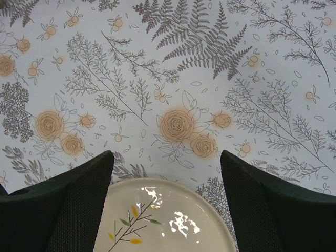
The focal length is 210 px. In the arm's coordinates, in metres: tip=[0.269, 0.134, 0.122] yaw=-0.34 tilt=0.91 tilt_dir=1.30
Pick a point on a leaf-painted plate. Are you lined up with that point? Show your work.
Leaf-painted plate: pixel (168, 223)
Spot straight below the gripper: (175, 146)
Gap right in the image ≈ -0.010 m
Gap up in the image ≈ -0.097 m
Image right, in the arm's axes = (cos(yaw), sin(yaw)) = (cos(-0.34), sin(-0.34)) = (0.943, -0.333)
Image up, in the arm's axes = (-sin(yaw), cos(yaw)) = (0.333, 0.943)
Move = gap right · image right + gap up · image up = -0.010 · (0.943, -0.333) + (-0.097) · (0.333, 0.943) = (-0.042, -0.088) m
New position = tip + move = (0.269, 0.134) + (-0.042, -0.088) = (0.227, 0.046) m
Length of the move = √((-0.042)² + (-0.088)²) = 0.098 m
Lined up (within 0.02 m)? 0.098 ≥ 0.02, so no
